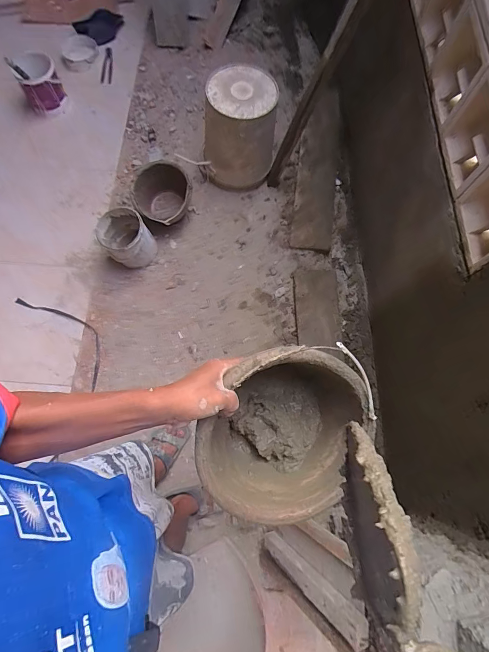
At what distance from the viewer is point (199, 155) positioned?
4.802ft

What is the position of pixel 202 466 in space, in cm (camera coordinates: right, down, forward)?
(-5.5, 18.4, 45.9)

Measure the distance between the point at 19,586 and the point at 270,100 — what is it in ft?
4.519

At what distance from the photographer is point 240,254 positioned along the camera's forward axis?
145.9 centimetres

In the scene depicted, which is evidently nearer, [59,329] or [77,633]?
[77,633]

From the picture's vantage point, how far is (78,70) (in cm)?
159.4

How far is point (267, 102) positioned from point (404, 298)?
2.662 ft

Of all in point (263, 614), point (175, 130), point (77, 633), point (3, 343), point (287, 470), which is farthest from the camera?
point (175, 130)

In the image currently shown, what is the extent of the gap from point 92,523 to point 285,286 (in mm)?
1128

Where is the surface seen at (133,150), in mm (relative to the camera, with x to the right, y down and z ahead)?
(-506, -801, 1591)

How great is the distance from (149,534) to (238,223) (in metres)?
1.216

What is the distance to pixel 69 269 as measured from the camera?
4.696ft

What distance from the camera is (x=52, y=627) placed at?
247 mm

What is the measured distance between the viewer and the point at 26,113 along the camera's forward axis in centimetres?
159.0

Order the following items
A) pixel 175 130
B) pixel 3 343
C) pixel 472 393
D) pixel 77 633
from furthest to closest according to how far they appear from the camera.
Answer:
pixel 175 130
pixel 3 343
pixel 472 393
pixel 77 633

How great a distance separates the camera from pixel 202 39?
5.555 feet

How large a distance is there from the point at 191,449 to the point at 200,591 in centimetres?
46.7

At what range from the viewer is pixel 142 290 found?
1.404m

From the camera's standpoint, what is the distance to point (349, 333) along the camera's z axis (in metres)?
1.362

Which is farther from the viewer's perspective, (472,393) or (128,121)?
(128,121)

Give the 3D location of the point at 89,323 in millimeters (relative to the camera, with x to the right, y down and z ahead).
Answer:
(-610, -12, 1373)

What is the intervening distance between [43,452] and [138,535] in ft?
0.662

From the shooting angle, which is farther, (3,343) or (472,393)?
(3,343)
